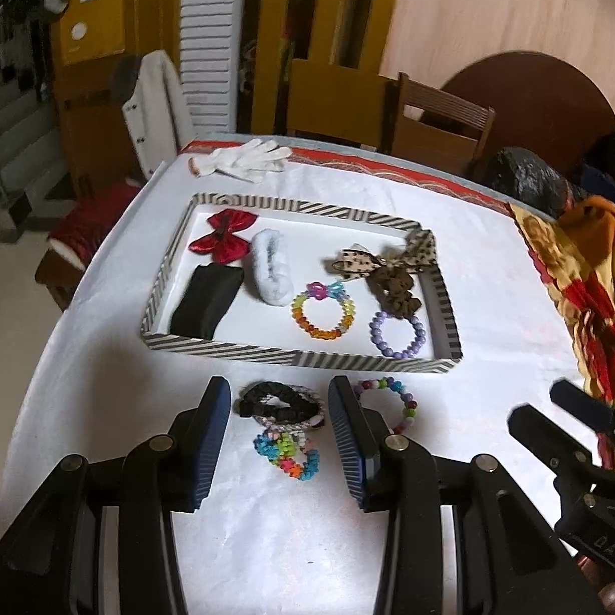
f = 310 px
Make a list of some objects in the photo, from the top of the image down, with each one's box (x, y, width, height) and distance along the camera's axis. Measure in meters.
- wooden chair: [391, 73, 104, 103]; 0.856 m
- white glove: [189, 138, 103, 45]; 0.518 m
- striped box tray: [141, 193, 321, 180]; 0.322 m
- red hair bow: [188, 209, 70, 55]; 0.356 m
- wooden chair: [35, 249, 48, 62]; 0.761 m
- black fabric pouch: [169, 263, 75, 77]; 0.313 m
- brown scrunchie: [367, 266, 55, 53]; 0.339 m
- colorful beaded bracelet: [292, 282, 63, 58]; 0.359 m
- purple beaded bracelet: [369, 311, 57, 47]; 0.321 m
- colorful beaded bracelet: [353, 376, 65, 59]; 0.285 m
- black braided bracelet: [239, 381, 80, 43]; 0.265 m
- colorful beaded bracelet: [254, 430, 65, 51]; 0.250 m

